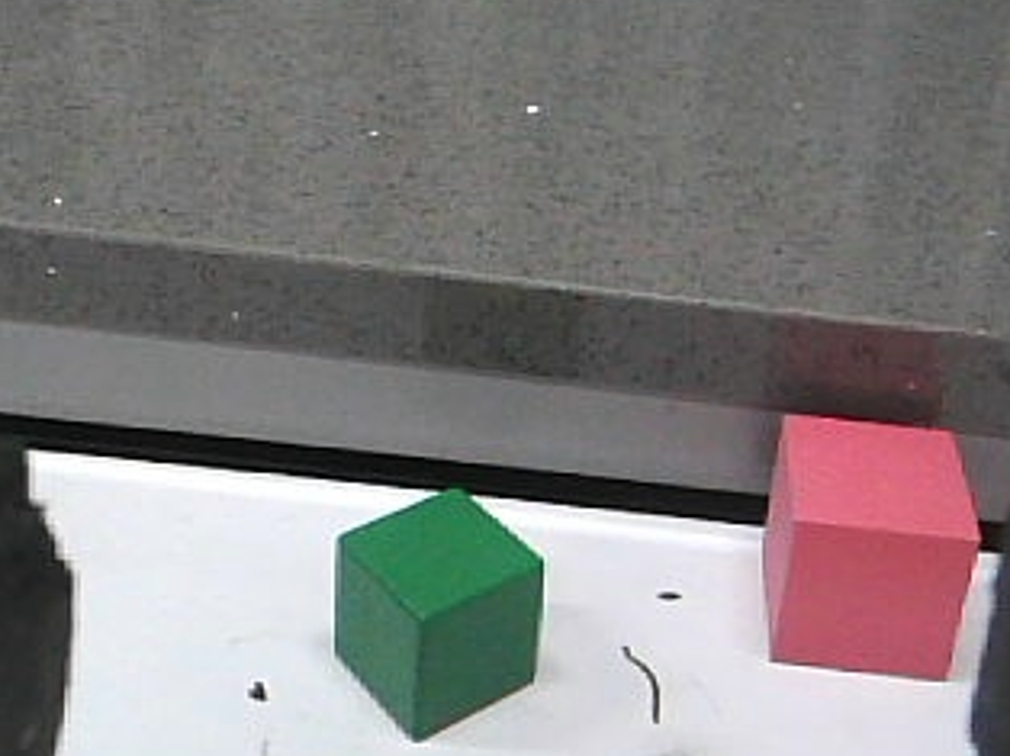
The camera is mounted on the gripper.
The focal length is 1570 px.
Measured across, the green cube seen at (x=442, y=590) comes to 7.4 centimeters.
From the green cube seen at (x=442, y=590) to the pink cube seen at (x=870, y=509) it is 14.2 centimeters.
